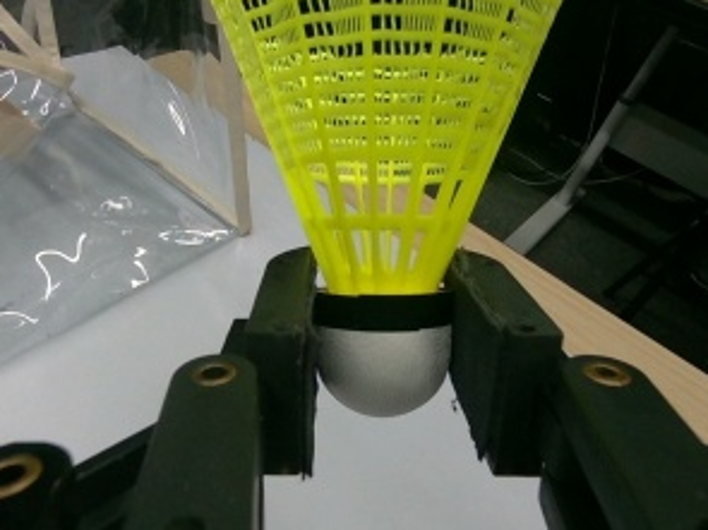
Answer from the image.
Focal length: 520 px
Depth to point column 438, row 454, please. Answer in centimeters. Roughly 29 cm.
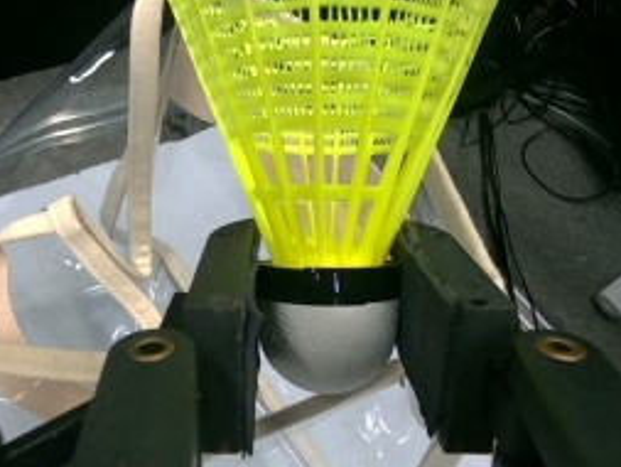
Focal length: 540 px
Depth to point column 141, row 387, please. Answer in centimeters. Roughly 6 cm.
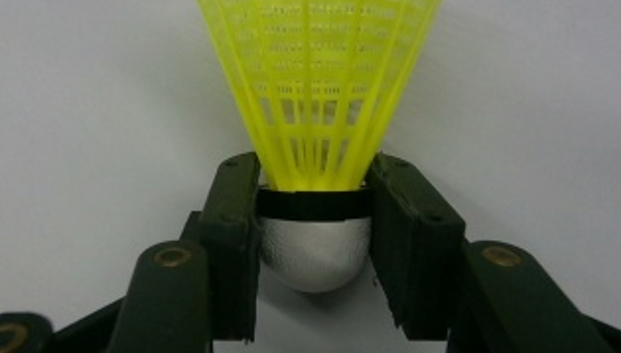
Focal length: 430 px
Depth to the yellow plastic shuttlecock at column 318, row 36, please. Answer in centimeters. Roughly 6 cm.
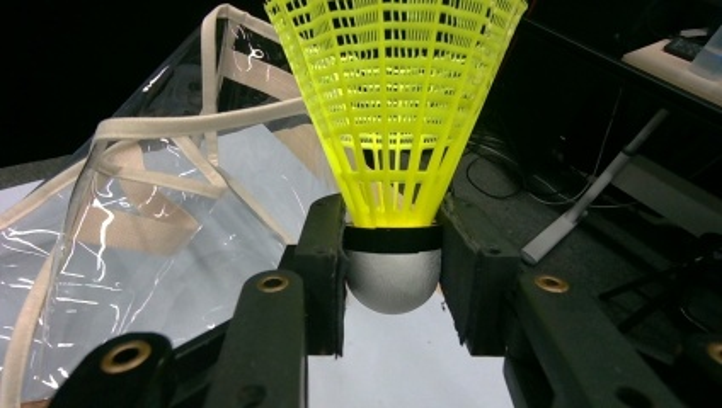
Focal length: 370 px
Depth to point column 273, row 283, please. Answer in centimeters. Roughly 7 cm.
